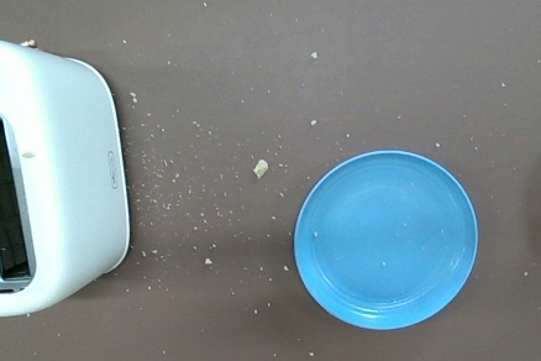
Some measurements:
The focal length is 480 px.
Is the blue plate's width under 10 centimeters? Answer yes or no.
no
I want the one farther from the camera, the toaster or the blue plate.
the blue plate
